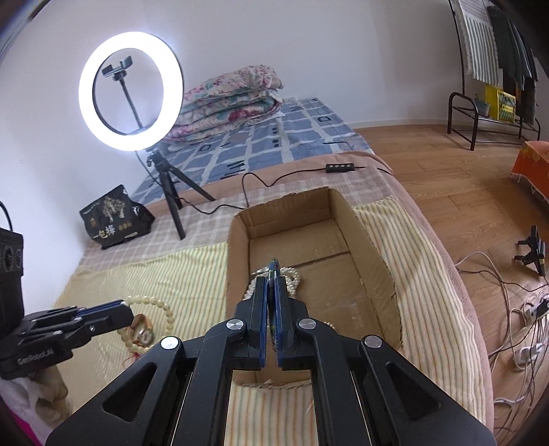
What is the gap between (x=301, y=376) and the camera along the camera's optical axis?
19.0cm

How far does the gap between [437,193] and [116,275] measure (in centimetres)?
123.4

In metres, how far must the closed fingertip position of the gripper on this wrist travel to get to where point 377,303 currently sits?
0.158

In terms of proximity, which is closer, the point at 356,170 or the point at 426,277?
the point at 426,277

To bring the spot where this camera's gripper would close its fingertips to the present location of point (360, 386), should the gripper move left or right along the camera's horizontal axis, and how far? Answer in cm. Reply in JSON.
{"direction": "right", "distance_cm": 3.1}

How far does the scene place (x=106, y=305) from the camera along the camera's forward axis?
4.90 inches

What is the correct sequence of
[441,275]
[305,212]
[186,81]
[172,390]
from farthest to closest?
[186,81]
[305,212]
[441,275]
[172,390]

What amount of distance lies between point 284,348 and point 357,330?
0.603 ft

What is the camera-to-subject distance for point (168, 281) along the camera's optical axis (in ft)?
1.154

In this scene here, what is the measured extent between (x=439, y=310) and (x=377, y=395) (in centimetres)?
24.0

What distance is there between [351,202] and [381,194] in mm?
66

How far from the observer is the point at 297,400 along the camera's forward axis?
17.3 centimetres

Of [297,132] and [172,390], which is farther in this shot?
[297,132]

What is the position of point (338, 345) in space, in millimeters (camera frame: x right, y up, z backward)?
(24, -41, -63)

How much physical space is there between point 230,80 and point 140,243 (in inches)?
34.02

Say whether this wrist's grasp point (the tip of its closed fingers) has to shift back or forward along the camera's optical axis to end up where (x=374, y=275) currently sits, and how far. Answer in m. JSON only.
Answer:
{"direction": "forward", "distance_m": 0.092}

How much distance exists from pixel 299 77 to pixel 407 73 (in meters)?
0.885

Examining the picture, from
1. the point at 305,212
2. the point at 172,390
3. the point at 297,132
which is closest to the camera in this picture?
the point at 172,390

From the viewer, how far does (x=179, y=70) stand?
24.9cm

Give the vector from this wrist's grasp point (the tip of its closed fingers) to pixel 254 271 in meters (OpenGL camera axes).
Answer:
(-0.026, -0.029, -0.186)

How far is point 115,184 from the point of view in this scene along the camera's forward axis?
2.466 ft

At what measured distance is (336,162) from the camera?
49.8 cm

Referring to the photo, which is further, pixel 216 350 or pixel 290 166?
pixel 290 166

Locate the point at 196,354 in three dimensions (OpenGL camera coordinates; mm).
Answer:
(-27, -46, -64)

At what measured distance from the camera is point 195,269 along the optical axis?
35.6cm

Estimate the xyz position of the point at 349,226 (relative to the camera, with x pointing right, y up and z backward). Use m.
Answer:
(0.112, 0.002, -0.283)

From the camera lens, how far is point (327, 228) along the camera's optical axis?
0.336 m
